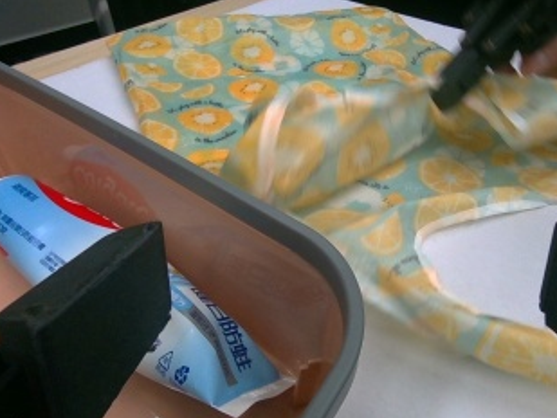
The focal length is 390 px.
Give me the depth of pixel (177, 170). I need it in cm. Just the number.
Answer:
16
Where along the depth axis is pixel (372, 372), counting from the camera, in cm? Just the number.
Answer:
19
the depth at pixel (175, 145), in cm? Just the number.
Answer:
32
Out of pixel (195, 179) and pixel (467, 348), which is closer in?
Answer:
pixel (195, 179)
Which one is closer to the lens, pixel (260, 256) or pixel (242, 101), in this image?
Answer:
pixel (260, 256)
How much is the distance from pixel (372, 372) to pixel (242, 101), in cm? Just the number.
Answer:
26
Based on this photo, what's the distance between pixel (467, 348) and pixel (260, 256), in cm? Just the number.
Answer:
12
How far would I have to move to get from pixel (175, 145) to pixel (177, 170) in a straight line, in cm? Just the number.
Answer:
17
